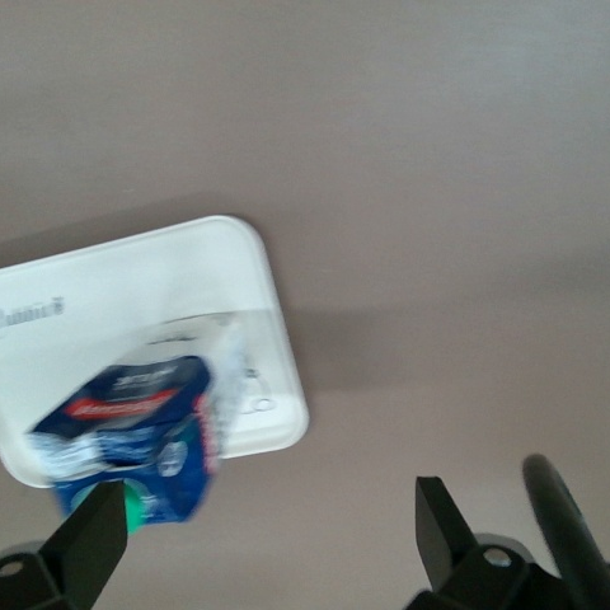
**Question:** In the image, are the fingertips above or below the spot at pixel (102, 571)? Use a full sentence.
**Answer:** The fingertips appear above the spot at pixel (102, 571) in the image.

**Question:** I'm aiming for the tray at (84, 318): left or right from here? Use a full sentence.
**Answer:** In this image, the tray at (84, 318) sits on the gripper's left.

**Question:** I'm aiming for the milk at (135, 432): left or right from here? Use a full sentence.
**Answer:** In this image, the milk at (135, 432) sits on the gripper's left.

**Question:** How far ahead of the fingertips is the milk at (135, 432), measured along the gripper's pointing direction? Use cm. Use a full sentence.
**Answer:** Looking down the gripper's axis, the fingertips are behind the milk at (135, 432) by 8.8 centimeters.

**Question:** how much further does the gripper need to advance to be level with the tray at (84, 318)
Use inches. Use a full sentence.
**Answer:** The axial distance from the jaws to the tray at (84, 318) is 10.6 inches.

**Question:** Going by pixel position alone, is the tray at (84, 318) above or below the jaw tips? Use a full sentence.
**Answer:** The tray at (84, 318) appears above the jaw tips in the image.

